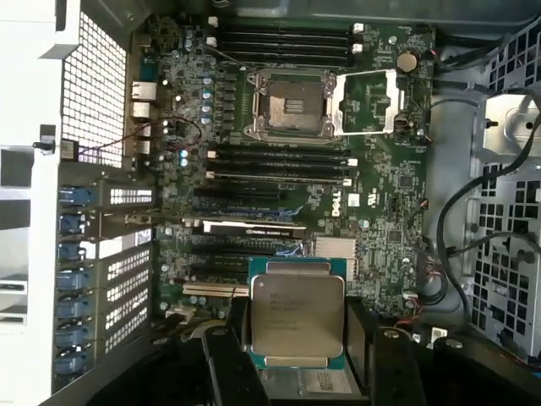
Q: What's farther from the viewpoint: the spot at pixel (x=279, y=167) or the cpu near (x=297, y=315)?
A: the spot at pixel (x=279, y=167)
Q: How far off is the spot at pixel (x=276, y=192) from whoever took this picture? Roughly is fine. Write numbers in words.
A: thirty-five centimetres
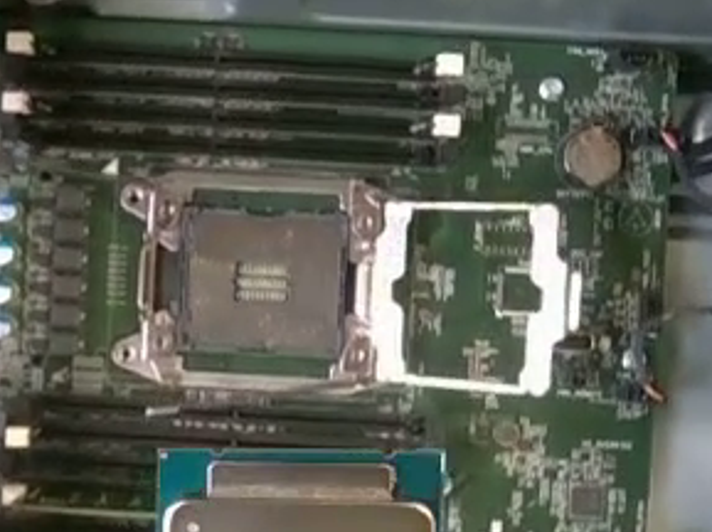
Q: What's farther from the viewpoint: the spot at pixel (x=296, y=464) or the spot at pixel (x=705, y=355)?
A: the spot at pixel (x=705, y=355)
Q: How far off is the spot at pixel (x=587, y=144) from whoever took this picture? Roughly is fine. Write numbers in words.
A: thirty-six centimetres
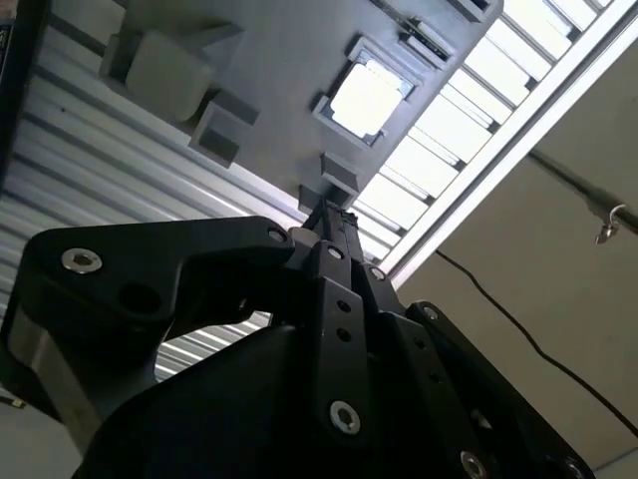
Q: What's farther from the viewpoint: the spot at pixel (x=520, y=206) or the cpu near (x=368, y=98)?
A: the spot at pixel (x=520, y=206)
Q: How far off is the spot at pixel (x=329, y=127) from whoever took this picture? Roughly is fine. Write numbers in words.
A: thirty-one centimetres
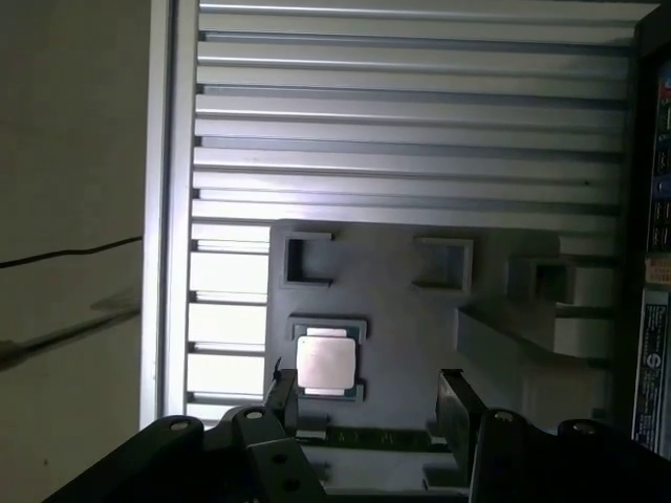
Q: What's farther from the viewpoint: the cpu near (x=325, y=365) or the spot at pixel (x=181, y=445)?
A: the cpu near (x=325, y=365)
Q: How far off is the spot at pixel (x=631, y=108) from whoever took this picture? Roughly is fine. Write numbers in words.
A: thirty centimetres
